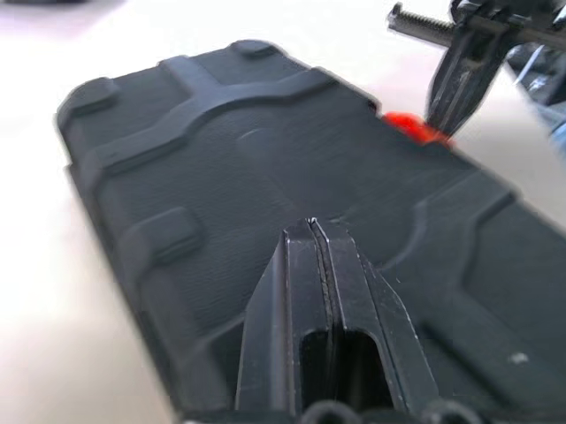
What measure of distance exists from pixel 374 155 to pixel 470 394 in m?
0.093

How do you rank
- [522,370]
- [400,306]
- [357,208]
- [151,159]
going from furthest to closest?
[151,159] > [357,208] > [522,370] > [400,306]

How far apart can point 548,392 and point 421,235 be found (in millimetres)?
51

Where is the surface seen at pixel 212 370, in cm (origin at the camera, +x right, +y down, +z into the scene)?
(-1.8, 4.0, 8.7)

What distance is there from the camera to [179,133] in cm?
16.6

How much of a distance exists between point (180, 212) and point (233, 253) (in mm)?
29

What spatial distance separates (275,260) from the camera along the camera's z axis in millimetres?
73

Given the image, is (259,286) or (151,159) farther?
(151,159)

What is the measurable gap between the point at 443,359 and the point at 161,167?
0.128 m

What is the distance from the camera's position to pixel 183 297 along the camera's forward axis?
0.362 ft

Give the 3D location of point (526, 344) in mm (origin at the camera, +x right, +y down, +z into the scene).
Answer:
(66, 36, 94)

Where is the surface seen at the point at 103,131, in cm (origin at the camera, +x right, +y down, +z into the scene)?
(-8.8, -4.0, 17.0)

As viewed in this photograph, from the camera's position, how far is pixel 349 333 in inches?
2.25

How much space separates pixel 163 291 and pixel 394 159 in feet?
0.334

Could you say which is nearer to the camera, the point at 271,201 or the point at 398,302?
the point at 398,302

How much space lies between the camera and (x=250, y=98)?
18.4 centimetres

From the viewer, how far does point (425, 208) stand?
12.2 centimetres

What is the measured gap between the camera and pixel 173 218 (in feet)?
0.433

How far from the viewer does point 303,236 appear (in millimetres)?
76

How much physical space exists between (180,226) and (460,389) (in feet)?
0.327

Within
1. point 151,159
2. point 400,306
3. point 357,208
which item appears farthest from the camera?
point 151,159

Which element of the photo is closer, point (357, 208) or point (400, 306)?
point (400, 306)

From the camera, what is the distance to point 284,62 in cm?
21.3
